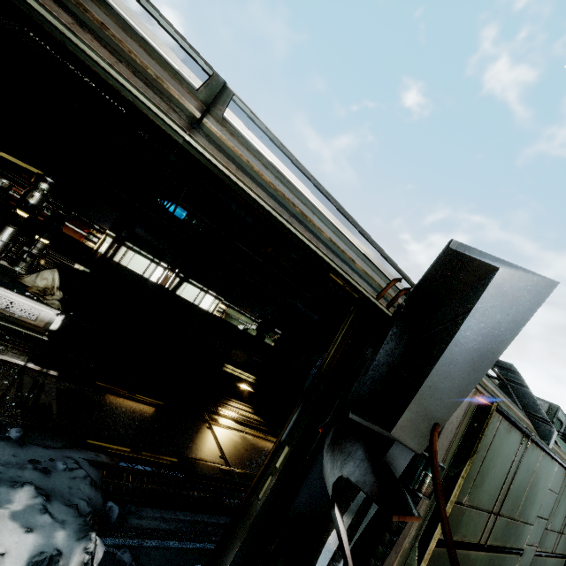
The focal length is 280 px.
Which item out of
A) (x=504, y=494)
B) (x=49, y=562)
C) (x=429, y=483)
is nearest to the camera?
(x=429, y=483)

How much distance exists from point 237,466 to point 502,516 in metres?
4.08

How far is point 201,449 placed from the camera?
5.21 metres

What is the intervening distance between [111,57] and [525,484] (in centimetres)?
590

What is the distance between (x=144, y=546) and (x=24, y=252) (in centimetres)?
650

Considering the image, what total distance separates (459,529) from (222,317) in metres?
8.39

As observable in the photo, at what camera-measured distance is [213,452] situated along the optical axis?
17.6ft

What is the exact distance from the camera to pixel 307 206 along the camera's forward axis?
2141 millimetres

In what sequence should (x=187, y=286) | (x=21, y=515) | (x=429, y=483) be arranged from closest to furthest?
(x=429, y=483) → (x=21, y=515) → (x=187, y=286)

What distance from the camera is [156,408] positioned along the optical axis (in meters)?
5.72

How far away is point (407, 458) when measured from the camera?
47.1 inches

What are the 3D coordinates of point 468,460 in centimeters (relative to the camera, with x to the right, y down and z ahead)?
(185, 177, 282)

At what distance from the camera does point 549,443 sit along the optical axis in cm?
497

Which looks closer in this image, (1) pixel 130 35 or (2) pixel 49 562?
(1) pixel 130 35

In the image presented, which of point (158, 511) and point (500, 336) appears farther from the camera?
point (158, 511)

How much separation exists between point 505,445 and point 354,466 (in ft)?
10.1

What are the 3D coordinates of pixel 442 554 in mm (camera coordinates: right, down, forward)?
(1574, 2673, 2791)

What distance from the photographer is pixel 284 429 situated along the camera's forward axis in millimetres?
2162

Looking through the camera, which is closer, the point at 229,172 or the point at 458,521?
the point at 229,172

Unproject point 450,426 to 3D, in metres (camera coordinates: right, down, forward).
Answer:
(1.64, 1.41, 2.77)

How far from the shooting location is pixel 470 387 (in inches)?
38.0

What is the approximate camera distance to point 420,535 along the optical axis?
110 inches

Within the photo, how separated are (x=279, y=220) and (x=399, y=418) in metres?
1.10
